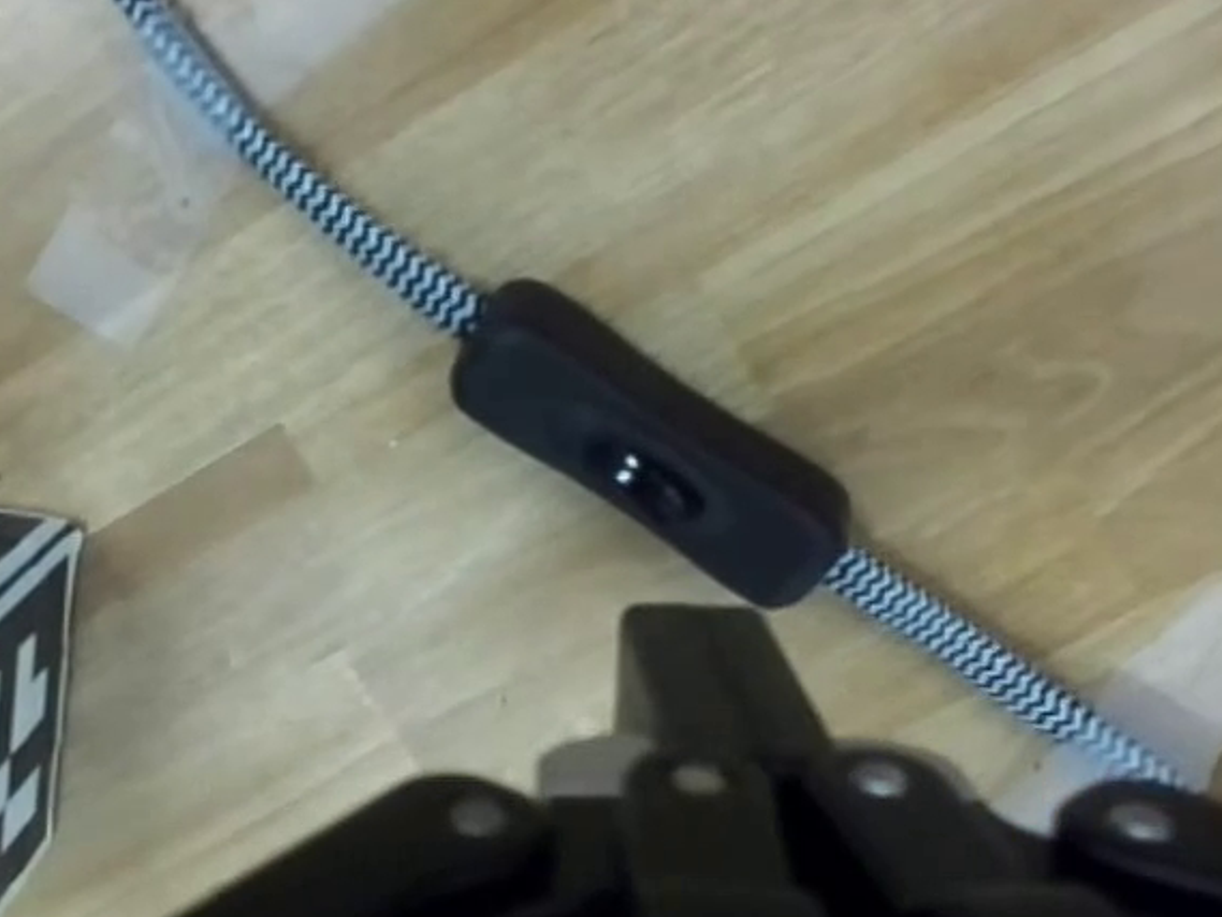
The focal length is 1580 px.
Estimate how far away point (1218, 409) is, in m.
0.221
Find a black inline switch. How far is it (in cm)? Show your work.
Location: (561, 389)
Edges: (475, 327), (832, 565)
Size in pixels = sqrt((832 - 475)^2 + (565 - 327)^2) = 429 px
Physical size: about 5.8 cm
Distance from the camera = focal length * physical size / size in pixels = 1580 * 5.8 / 429 = 21.4 cm
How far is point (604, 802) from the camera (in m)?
0.132
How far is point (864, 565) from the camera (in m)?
0.222
